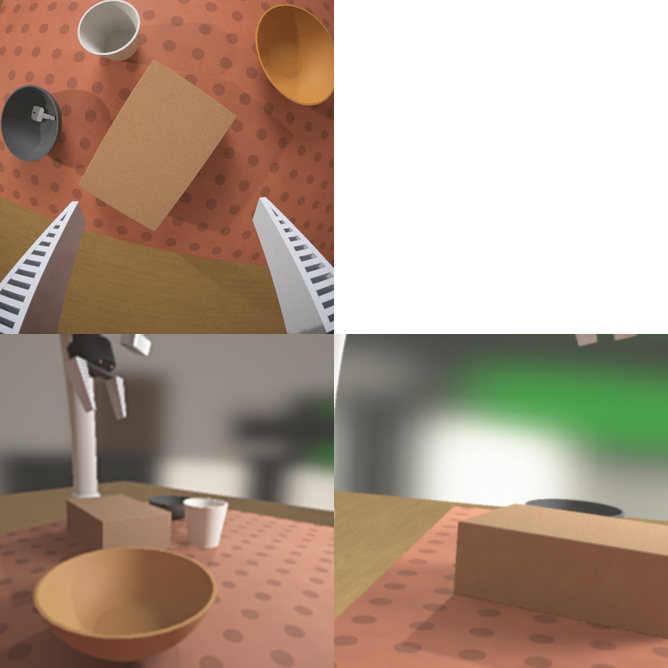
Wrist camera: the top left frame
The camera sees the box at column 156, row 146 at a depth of 26.8 centimetres.
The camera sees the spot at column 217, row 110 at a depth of 25.7 centimetres.
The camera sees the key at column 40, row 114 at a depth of 31.2 centimetres.
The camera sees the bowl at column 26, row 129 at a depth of 32.0 centimetres.
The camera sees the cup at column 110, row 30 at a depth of 27.7 centimetres.
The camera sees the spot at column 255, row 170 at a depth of 34.9 centimetres.
